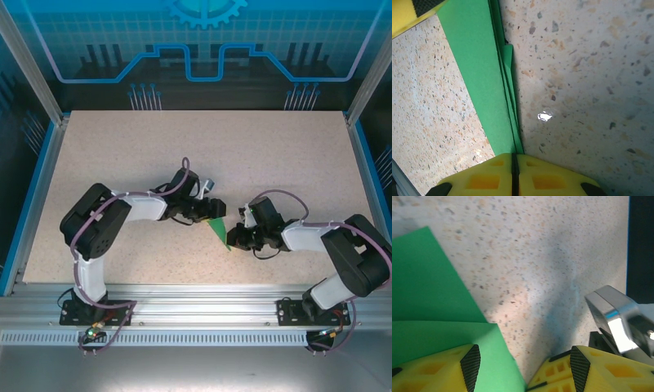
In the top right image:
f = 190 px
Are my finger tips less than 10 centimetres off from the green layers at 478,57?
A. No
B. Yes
B
